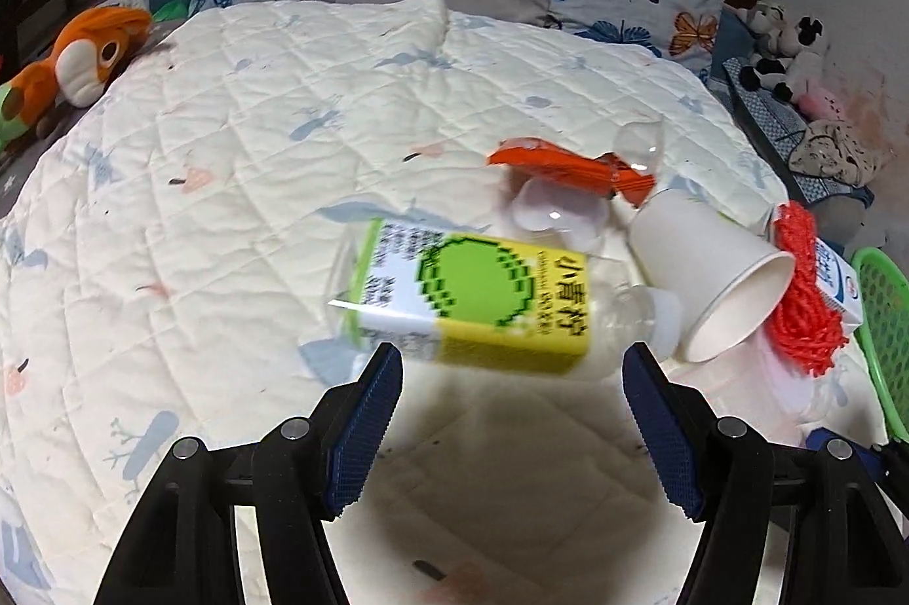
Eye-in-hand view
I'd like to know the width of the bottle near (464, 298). 57mm
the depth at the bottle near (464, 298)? 159mm
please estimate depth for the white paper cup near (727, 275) 169mm
